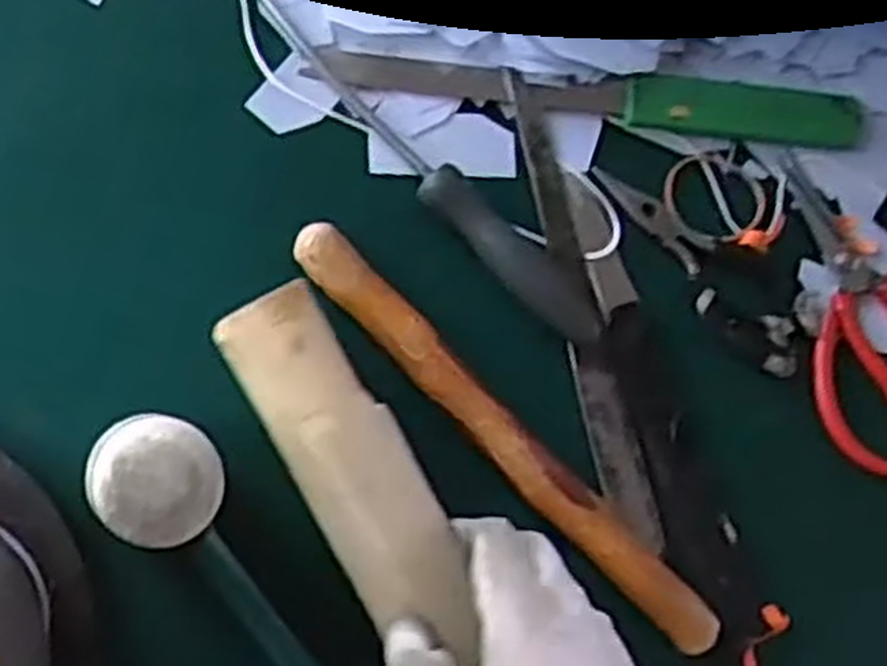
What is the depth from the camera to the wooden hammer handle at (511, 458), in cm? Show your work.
Edge pixels: (300, 231), (711, 647)
Real size across the view ≈ 25.7 cm
Apparent size = √((711 − 300)² + (647 − 231)²) = 585 px
Focal length ≈ 1050 px
Depth = focal length × real size / apparent size = 1050 × 25.7 / 585 = 46.1 cm
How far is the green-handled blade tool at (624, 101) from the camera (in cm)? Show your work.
Edge pixels: (328, 65), (865, 126)
Real size across the view ≈ 25.4 cm
Apparent size = √((865 − 328)² + (126 − 65)²) = 540 px
Depth = focal length × real size / apparent size = 1050 × 25.4 / 540 = 49.4 cm
